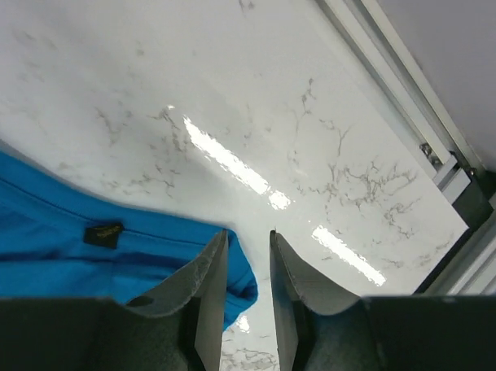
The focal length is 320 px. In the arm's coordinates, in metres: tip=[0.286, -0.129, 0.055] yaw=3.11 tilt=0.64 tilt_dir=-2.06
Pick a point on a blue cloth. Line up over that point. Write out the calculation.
Blue cloth: at (42, 258)
Going straight down, the gripper lands at: (224, 209)
Error right in the image ≈ -0.097 m
Error up in the image ≈ -0.013 m
Image right, in the arm's axes = (cos(yaw), sin(yaw)) = (cos(3.11), sin(3.11)) = (-1.000, 0.032)
Image up, in the arm's axes = (-sin(yaw), cos(yaw)) = (-0.032, -1.000)
Move = error right × image right + error up × image up = -0.097 × (-1.000, 0.032) + (-0.013) × (-0.032, -1.000) = (0.097, 0.010) m
New position = tip + move = (0.286, -0.129) + (0.097, 0.010) = (0.383, -0.119) m
Distance to move = √(0.097² + 0.010²) = 0.098 m
Lined up before the move (within 0.02 m)? 0.098 ≥ 0.02, so no
